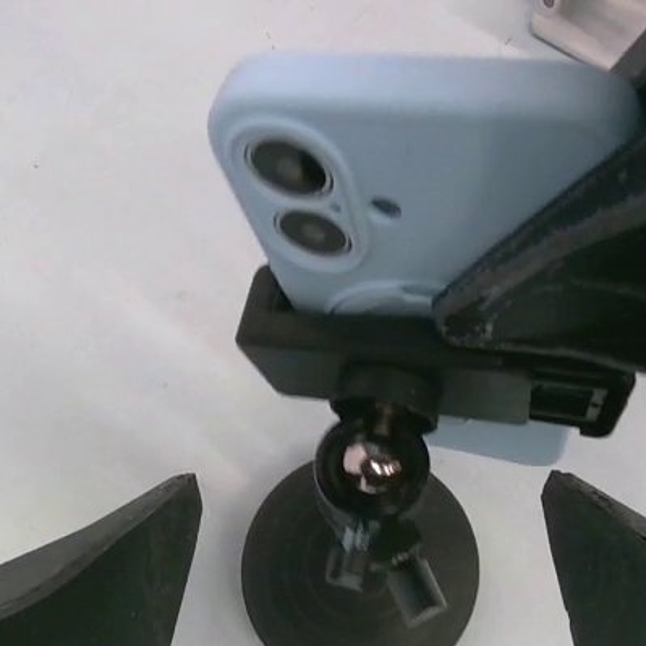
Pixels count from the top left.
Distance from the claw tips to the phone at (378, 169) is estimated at 2.8 inches.
